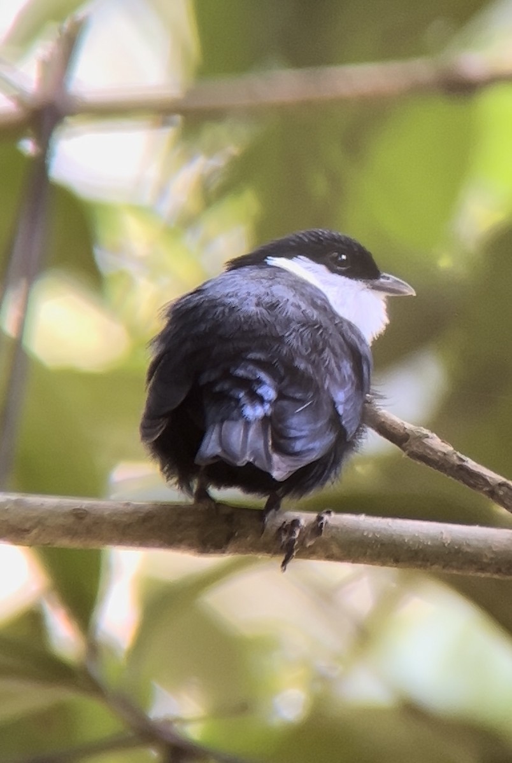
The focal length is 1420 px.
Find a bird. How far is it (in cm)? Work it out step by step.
Location: (268, 370)
Opposite edges: (183, 489), (358, 241)
Apparent size = sqrt((358 - 183)^2 + (489 - 241)^2) = 304 px
Actual size: about 6.5 cm
Depth = focal length * actual size / apparent size = 1420 * 6.5 / 304 = 30.4 cm
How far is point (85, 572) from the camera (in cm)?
33.9
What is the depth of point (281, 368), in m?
0.29
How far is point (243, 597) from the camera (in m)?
0.40
